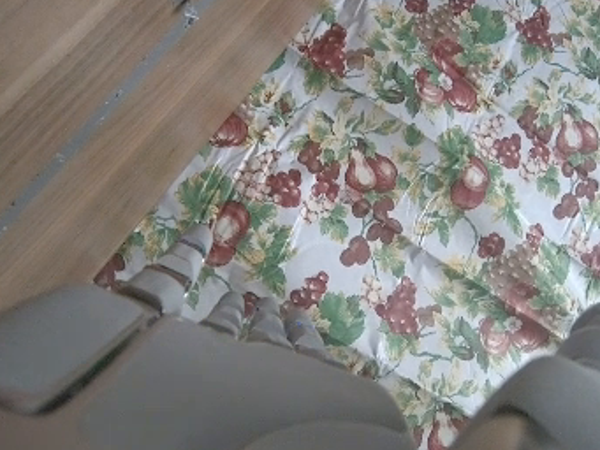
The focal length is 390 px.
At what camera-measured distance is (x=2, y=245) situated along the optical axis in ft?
1.106

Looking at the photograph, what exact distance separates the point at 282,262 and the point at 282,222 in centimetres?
5.8

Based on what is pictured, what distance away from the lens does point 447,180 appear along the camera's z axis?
0.651 meters

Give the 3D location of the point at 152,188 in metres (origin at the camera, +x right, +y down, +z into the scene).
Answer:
(-0.189, -0.042, 0.544)

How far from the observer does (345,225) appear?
2.077 feet

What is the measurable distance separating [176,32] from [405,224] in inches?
16.89

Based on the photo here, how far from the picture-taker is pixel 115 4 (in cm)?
27.8

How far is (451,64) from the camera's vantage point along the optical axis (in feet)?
2.297

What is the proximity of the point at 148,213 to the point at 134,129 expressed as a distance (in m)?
0.212

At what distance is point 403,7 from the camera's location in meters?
0.703

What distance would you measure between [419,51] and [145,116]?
496 millimetres

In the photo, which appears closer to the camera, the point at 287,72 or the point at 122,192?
the point at 122,192

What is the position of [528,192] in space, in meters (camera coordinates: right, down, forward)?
(0.423, -0.056, 0.682)

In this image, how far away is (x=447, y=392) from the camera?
0.586 metres

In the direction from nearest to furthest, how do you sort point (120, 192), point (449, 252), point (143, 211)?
point (120, 192), point (143, 211), point (449, 252)

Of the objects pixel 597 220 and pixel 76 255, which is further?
pixel 597 220

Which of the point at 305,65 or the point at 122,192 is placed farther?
the point at 305,65

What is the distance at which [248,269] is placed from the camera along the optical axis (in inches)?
23.02

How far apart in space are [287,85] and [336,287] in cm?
32.2

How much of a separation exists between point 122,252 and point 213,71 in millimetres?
273

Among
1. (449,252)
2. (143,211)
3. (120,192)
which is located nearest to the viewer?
(120,192)

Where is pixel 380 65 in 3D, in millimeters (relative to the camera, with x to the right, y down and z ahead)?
(141, -249, 672)

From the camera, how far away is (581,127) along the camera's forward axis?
71.1 cm
